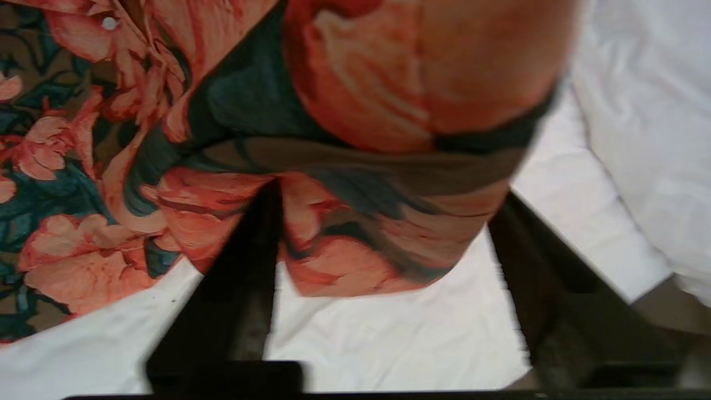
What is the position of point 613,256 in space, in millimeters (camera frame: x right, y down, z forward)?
(506, 110, 683)

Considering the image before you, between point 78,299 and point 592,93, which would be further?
point 592,93

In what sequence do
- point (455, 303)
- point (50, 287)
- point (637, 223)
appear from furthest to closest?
point (637, 223)
point (455, 303)
point (50, 287)

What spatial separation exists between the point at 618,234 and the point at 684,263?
0.18 meters

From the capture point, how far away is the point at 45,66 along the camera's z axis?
0.34m

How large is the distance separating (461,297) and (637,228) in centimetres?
47.7

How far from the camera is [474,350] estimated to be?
527 millimetres

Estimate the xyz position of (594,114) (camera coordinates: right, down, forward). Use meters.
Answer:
(0.456, -0.163, 0.667)

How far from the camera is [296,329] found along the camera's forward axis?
41.7cm

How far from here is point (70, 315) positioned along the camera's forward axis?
1.079 ft

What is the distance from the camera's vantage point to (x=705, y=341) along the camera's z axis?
1165 millimetres

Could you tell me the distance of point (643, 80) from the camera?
604 mm

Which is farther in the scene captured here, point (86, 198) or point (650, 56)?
point (650, 56)

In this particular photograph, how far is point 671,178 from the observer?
63.0cm

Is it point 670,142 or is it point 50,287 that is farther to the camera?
point 670,142

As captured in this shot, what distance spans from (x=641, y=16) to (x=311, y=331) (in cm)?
73.6

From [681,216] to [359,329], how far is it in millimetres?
664

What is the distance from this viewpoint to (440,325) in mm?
504

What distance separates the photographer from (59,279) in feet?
1.05

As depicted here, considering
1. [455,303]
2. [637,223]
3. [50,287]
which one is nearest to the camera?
[50,287]

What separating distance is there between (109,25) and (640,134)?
2.645 feet

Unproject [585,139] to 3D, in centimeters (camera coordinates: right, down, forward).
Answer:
(45.3, -11.8, 68.6)

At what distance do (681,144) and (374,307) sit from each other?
0.61 meters
